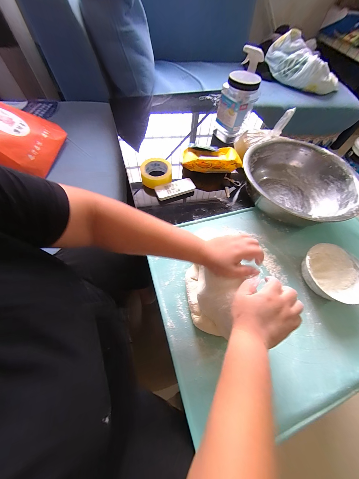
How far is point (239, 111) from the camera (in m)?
0.66
